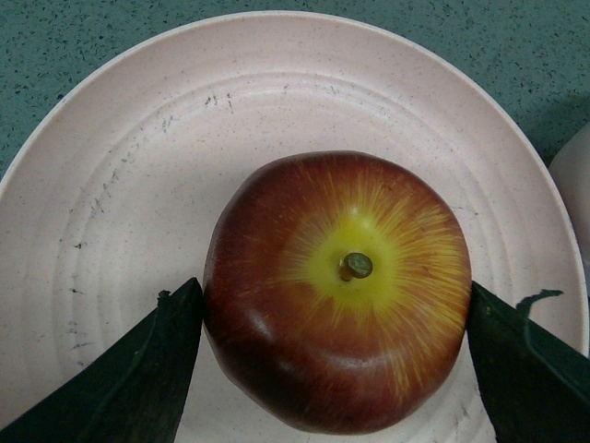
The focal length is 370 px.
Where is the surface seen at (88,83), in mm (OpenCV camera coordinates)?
(-81, -57, 144)

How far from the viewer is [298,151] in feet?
0.560

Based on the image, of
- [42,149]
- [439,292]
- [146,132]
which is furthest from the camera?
[146,132]

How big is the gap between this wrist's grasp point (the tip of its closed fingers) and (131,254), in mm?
92

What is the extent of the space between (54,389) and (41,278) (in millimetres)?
40

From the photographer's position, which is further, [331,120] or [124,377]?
[331,120]

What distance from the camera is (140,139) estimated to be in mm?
159

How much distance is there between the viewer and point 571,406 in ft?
0.211

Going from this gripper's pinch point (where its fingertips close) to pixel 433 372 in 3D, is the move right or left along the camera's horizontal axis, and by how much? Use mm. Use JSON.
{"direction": "right", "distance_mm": 22}

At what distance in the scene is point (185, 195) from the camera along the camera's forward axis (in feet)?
0.525

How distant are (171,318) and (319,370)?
0.034 meters

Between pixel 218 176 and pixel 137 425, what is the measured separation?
114 mm

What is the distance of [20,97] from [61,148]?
54 mm

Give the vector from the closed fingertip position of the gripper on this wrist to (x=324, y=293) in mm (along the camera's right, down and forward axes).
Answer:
(-3, -3, -17)

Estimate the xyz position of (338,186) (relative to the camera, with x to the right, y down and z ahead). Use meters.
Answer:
(0.011, -0.010, 0.093)

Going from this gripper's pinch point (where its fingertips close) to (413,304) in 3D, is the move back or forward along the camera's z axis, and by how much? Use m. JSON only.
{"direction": "back", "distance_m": 0.017}

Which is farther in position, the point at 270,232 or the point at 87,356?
the point at 87,356

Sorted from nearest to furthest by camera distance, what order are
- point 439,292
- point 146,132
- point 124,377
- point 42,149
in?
point 124,377 < point 439,292 < point 42,149 < point 146,132

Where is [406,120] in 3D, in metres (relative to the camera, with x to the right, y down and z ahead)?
(0.054, -0.051, 0.176)

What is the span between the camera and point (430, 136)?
0.574 feet

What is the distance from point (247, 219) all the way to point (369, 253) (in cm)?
3.1

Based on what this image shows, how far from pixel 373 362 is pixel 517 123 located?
0.174 meters

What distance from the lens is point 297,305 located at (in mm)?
84

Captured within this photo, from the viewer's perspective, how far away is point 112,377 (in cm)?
6.5

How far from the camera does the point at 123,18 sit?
18.7 cm

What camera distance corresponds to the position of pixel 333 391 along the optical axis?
0.082m

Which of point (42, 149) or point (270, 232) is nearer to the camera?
point (270, 232)
